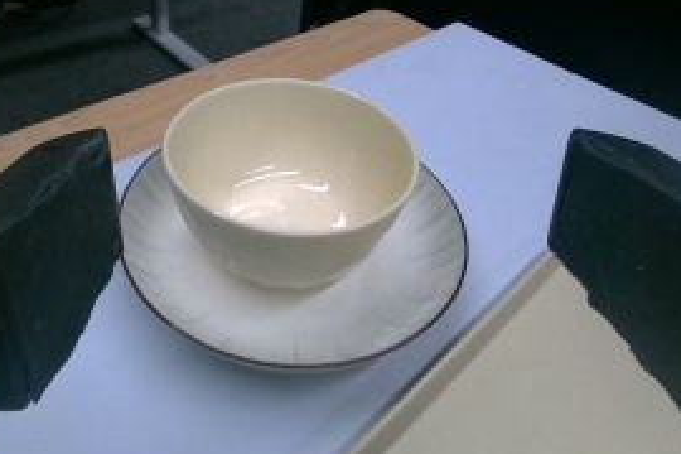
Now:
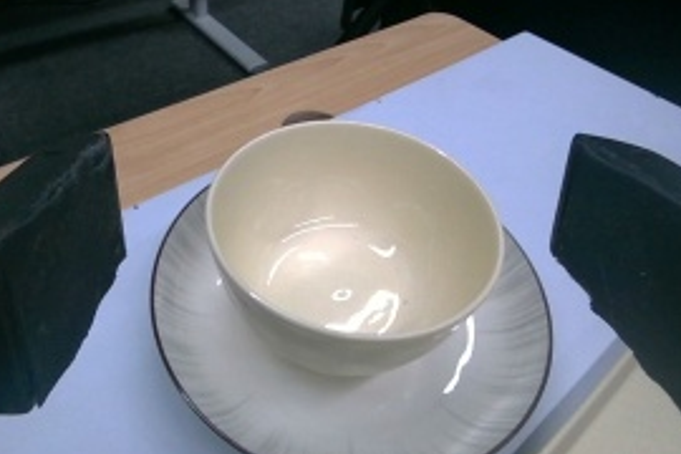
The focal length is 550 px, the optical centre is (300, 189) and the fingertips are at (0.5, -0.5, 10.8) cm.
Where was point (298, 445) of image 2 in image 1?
[251, 345]
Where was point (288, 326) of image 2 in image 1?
[238, 230]
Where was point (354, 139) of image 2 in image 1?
[293, 94]
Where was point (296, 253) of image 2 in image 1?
[248, 199]
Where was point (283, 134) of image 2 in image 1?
[231, 91]
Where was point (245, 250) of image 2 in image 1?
[203, 190]
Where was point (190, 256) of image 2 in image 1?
[151, 201]
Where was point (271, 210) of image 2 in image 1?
[223, 158]
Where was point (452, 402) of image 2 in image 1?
[383, 312]
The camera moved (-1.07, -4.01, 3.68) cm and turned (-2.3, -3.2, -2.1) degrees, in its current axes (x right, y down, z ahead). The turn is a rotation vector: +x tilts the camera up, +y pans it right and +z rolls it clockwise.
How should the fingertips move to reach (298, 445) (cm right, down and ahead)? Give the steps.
Same point in image 1: (251, 345)
Lens distortion: small
With the camera's turn undone = (251, 345) rotated by (2.3, 3.2, 2.1) degrees = (277, 320)
Disparity in y = 320 - 445 = -125 px
Pixels from centre = 320 - 189 = 131 px
Depth = (focal length · move down - pixels from centre · move ahead) / disparity = (550 · (-4.01) - 131 · 3.68) / (-125) = (-2205.5 - 482.08) / (-125) = -2687.58 / (-125) = 21.5 cm
Right of the camera = (x - centre x) · depth / focal length = (298 - 300) · 21.5 / 550 = -0.1 cm
Down from the camera = (y - centre y) · depth / focal length = (445 - 189) · 21.5 / 550 = 10.0 cm
From the fingertips = (right, down, depth) - fingertips = (-0.1, 10.0, 21.5) - (0.5, -0.5, 10.8) = (-0.6, 10.5, 10.7) cm
Between the fingers? no
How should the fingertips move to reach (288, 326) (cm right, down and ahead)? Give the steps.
Same point in image 1: (238, 230)
Lens distortion: small
With the camera's turn undone = (238, 230) rotated by (2.3, 3.2, 2.1) degrees = (268, 206)
Disparity in y = 206 - 326 = -120 px
Pixels from centre = 206 - 189 = 17 px
Depth = (focal length · move down - pixels from centre · move ahead) / disparity = (550 · (-4.01) - 17 · 3.68) / (-120) = (-2205.5 - 62.56) / (-120) = -2268.06 / (-120) = 18.9 cm
Right of the camera = (x - centre x) · depth / focal length = (288 - 300) · 18.9 / 550 = -0.4 cm
Down from the camera = (y - centre y) · depth / focal length = (326 - 189) · 18.9 / 550 = 4.7 cm
From the fingertips = (right, down, depth) - fingertips = (-0.4, 4.7, 18.9) - (0.5, -0.5, 10.8) = (-0.9, 5.2, 8.1) cm
Between the fingers? no
